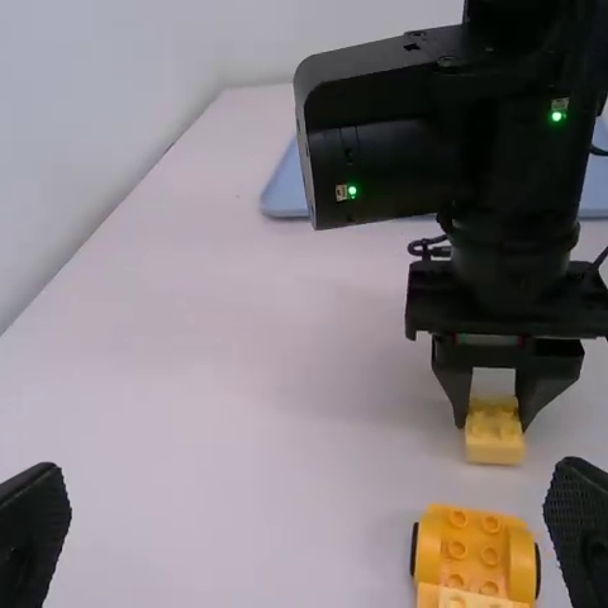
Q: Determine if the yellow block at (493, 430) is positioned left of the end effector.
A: no
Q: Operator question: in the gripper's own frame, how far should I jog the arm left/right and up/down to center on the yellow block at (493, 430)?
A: It's 11.1 cm to the right and 12.2 cm down in the gripper's frame.
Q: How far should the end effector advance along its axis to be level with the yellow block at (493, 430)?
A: The yellow block at (493, 430): 16.2 cm.
